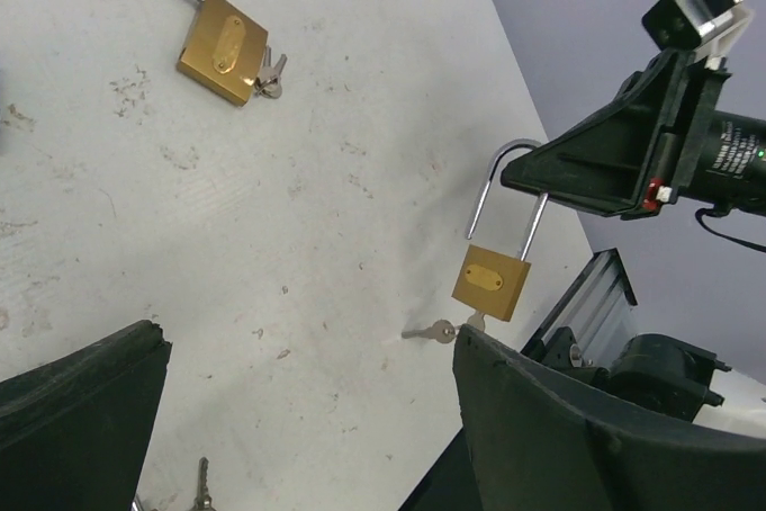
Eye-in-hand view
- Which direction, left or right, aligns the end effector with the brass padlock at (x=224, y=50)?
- Left.
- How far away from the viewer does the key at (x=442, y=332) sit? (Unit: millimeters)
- 420 mm.
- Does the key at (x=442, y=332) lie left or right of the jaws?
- Right.
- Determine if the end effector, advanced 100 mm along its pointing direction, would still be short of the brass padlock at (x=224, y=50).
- Yes.
